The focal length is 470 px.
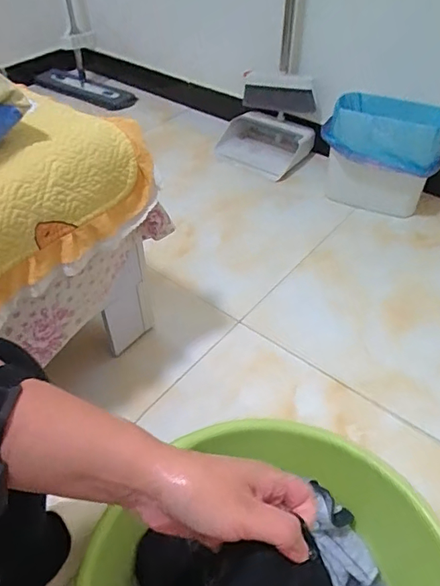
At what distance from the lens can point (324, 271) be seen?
1.17m

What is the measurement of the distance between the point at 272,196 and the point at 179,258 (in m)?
0.37

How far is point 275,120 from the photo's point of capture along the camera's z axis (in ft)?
5.08

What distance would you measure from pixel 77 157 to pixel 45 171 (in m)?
0.05

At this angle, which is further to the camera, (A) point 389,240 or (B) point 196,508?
(A) point 389,240

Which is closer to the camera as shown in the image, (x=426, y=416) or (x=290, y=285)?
(x=426, y=416)

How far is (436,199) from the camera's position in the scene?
134.3 cm

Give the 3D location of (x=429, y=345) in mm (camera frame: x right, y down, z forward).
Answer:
(432, 108, 984)

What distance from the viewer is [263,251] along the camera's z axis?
121.7 cm

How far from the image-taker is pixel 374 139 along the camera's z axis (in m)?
1.22

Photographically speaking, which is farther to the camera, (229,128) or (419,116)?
(229,128)

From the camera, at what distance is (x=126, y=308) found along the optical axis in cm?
90.1

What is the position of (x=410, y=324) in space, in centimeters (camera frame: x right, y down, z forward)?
(40.8, 6.8, 102.4)

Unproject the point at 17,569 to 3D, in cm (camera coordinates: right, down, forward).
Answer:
(-28.8, 39.4, 67.7)

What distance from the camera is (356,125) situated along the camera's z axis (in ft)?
4.00

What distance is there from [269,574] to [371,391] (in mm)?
400

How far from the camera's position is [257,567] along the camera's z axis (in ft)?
2.13

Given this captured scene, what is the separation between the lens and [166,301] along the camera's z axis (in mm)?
1114

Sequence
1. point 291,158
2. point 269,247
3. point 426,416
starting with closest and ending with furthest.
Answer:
point 426,416
point 269,247
point 291,158

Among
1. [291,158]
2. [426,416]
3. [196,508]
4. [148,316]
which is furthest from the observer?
[291,158]

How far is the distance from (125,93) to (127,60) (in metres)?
0.13

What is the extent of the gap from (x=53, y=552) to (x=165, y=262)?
0.68m

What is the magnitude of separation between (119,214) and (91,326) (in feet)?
0.87
